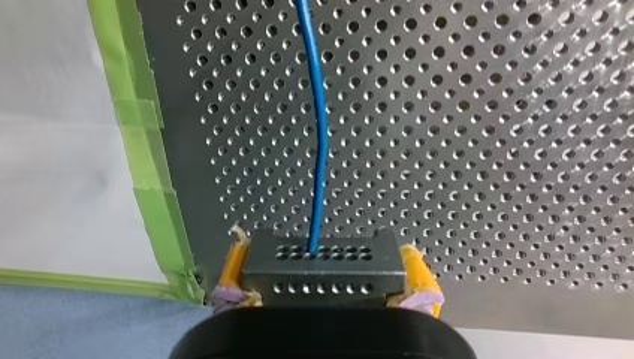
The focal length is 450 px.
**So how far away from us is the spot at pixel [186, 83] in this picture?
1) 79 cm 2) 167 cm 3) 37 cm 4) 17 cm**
3) 37 cm

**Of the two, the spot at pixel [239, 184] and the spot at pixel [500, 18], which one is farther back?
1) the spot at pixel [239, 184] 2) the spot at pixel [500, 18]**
1) the spot at pixel [239, 184]

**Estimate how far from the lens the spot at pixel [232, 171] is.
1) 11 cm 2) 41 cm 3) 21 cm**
2) 41 cm

